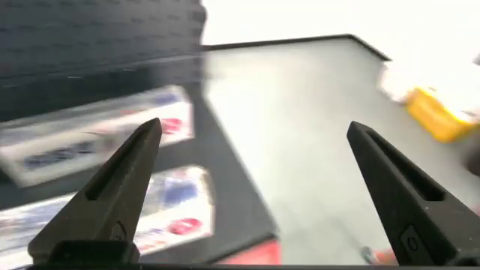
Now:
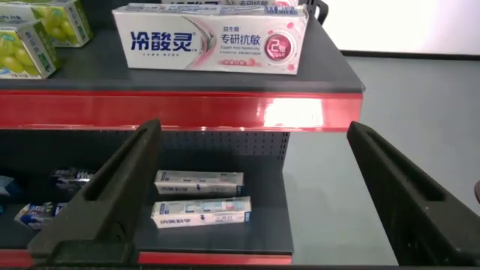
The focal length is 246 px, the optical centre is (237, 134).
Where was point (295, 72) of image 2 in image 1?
[213, 234]
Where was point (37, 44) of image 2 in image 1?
out of view
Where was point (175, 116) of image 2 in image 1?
out of view
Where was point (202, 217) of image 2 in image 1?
out of view
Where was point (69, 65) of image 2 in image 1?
out of view
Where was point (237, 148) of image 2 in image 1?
hidden
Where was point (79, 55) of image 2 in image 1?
out of view
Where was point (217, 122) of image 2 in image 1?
out of view
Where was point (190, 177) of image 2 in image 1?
out of view
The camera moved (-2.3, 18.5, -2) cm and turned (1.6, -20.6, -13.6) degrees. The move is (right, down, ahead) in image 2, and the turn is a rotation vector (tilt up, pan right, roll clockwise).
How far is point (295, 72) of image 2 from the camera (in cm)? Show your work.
In image 1: (213, 234)
Lens distortion: small
With the camera's turn undone = (213, 234) rotated by (-1.6, 20.6, 13.6) degrees = (278, 245)
Parallax in y = 245 - 72 = 173 px
Pixels from centre = 245 - 134 = 111 px
Depth = (focal length * move down - pixels from centre * move ahead) / parallax = (246 * 18.5 - 111 * (-2)) / 173 = (4551 - (-222)) / 173 = 4773 / 173 = 27.6 cm
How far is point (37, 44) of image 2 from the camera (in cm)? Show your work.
In image 1: out of view, so can't triangulate
Depth ≈ 25.4 cm
